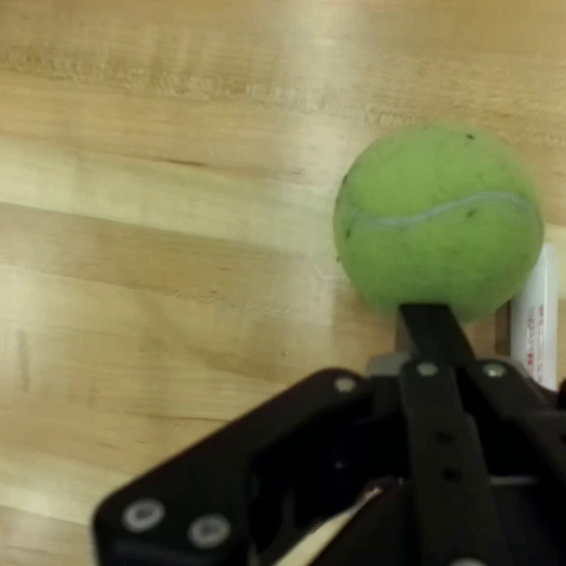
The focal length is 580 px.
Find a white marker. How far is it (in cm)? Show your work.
Pixel: (536, 301)
Edge pixels: (510, 317), (556, 317)
Apparent span = 556 - 510 = 46 px
Physical span ≈ 1.5 cm
Distance = focal length × physical span / apparent span = 580 × 1.5 / 46 = 18.9 cm
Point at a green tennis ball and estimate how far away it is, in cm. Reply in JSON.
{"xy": [439, 230], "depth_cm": 14.4}
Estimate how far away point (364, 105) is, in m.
0.215
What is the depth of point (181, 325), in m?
0.234
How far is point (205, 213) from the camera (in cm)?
22.8
